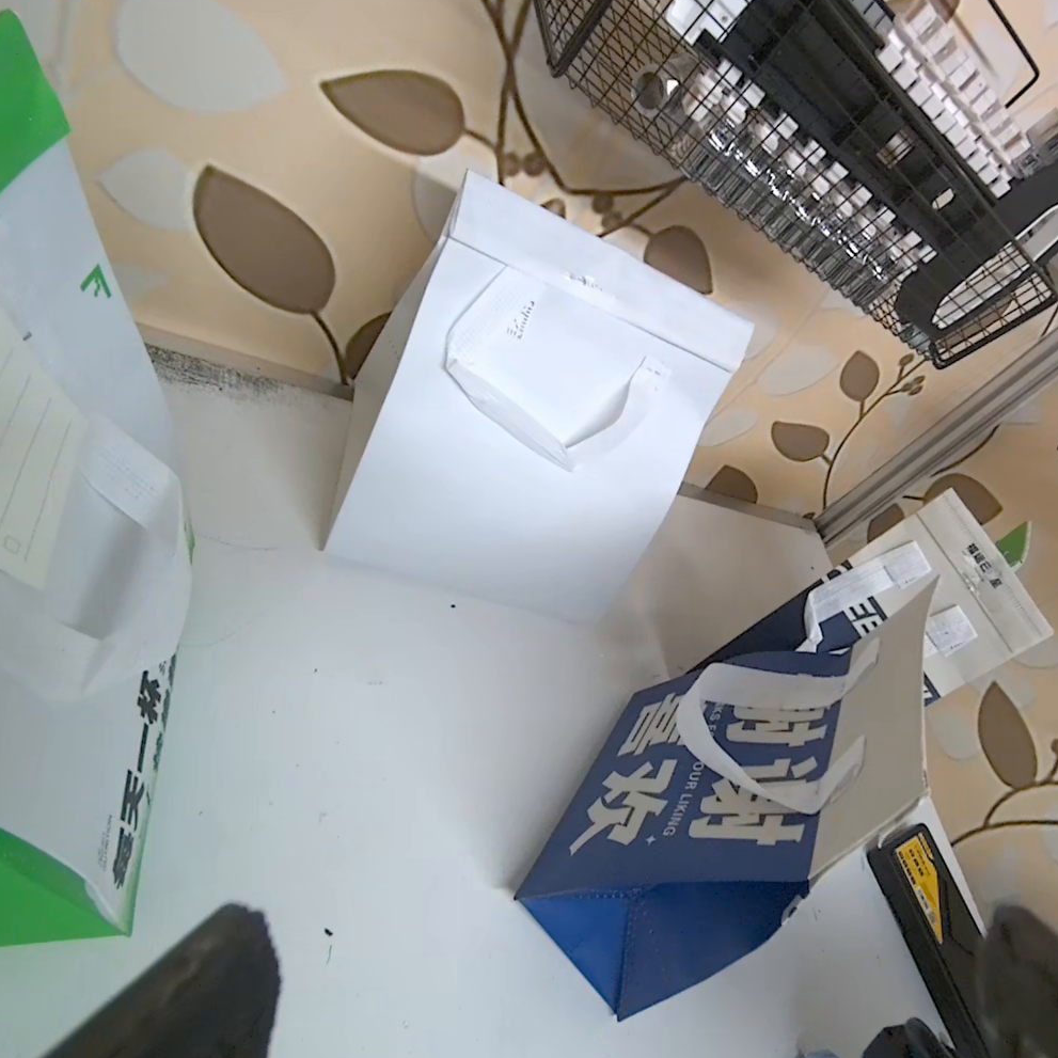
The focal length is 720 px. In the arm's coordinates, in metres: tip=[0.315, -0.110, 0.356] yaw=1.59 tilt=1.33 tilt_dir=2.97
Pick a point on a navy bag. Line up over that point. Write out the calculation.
Navy bag: pixel (716, 809)
Where the gripper would land: below the picture
Offset right in the picture: about 0.213 m
Offset up in the picture: about 0.157 m
Picture right, in the arm's axes = (cos(yaw), sin(yaw)) = (cos(1.59), sin(1.59)) = (-0.019, 1.000)
Picture up, in the arm's axes = (-sin(yaw), cos(yaw)) = (-1.000, -0.019)
Move = offset right * picture right + offset up * picture up = 0.213 * (-0.019, 1.000) + 0.157 * (-1.000, -0.019) = (-0.161, 0.210) m
New position = tip + move = (0.315, -0.110) + (-0.161, 0.210) = (0.154, 0.100) m
Length of the move = sqrt((-0.161)^2 + 0.210^2) = 0.265 m
Lined up already (within 0.02 m)? 0.265 >= 0.02, so no
